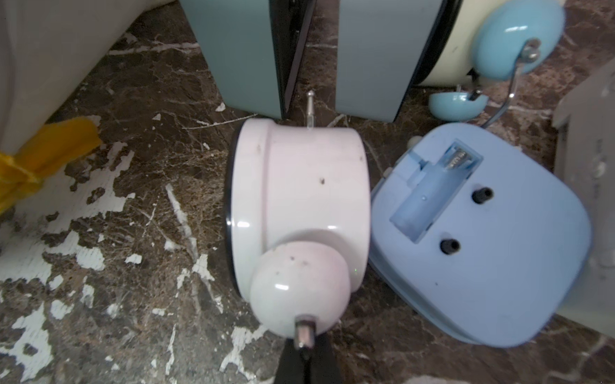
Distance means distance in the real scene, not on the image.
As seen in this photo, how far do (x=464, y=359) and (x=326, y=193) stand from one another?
126 millimetres

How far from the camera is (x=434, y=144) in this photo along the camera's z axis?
5.07 inches

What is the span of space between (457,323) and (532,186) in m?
0.074

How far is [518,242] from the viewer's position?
11.0 cm

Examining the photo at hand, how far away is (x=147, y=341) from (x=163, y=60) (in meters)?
0.208

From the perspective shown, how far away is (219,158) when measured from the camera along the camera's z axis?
17.6cm

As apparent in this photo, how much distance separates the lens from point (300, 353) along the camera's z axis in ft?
0.234

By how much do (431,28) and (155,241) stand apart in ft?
0.634

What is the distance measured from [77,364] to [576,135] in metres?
0.329

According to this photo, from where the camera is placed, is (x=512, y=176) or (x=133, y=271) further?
(x=133, y=271)

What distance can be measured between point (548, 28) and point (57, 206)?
1.012 feet

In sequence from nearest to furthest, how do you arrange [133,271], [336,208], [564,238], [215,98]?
1. [336,208]
2. [564,238]
3. [133,271]
4. [215,98]

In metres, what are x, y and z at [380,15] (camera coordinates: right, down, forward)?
(0.031, -0.070, 0.102)

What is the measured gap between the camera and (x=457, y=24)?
122 millimetres

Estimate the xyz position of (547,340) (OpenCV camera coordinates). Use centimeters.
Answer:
(13.4, 7.8, 13.1)

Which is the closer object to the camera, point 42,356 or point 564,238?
point 564,238

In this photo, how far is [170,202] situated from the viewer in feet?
0.550

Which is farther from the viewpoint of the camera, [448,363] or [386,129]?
[386,129]

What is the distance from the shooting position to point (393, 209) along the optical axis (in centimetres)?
11.9

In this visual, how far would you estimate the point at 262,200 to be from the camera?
0.085 metres

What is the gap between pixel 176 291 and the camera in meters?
0.149

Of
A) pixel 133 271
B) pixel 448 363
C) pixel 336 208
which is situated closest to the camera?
pixel 336 208

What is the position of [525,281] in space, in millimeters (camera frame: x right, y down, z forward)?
(97, 37, 105)
